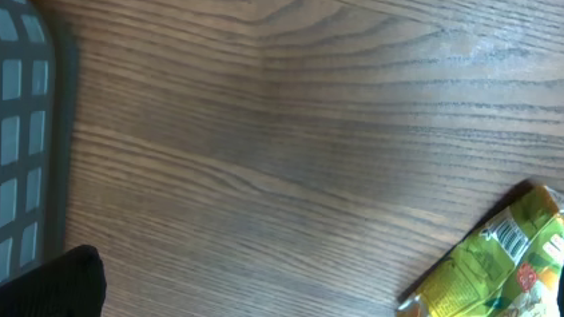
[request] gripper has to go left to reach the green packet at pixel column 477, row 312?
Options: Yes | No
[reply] No
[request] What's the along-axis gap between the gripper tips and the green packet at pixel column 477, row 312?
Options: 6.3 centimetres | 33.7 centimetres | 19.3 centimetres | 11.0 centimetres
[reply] 11.0 centimetres
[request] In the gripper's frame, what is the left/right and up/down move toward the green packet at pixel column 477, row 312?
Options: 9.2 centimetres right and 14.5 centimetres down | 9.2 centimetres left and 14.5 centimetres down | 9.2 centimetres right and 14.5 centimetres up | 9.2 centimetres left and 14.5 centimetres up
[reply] 9.2 centimetres right and 14.5 centimetres down
